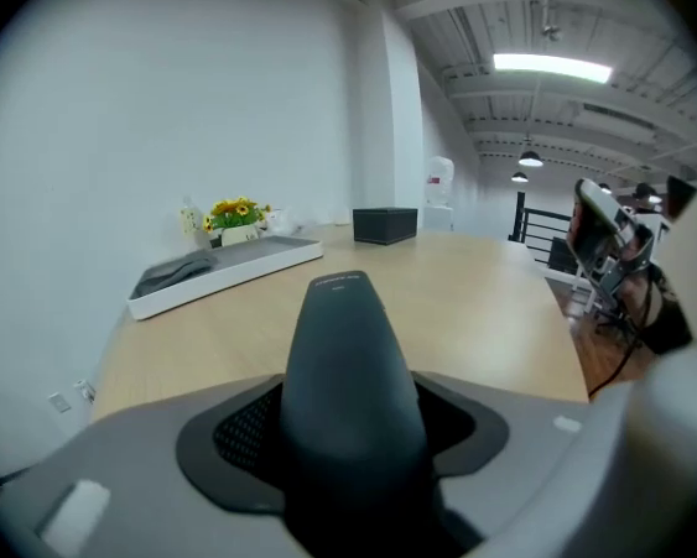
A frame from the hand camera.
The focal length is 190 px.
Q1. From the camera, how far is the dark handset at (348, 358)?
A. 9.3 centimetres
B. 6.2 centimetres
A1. A

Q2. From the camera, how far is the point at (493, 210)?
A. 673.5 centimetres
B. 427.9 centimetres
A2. B

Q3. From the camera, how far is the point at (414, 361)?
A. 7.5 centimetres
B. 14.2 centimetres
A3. B

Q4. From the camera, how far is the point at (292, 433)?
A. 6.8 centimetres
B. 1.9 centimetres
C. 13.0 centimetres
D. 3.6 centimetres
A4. A

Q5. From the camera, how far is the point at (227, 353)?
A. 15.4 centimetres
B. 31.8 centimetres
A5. A

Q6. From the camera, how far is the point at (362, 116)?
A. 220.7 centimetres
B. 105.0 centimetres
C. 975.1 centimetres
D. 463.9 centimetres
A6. B

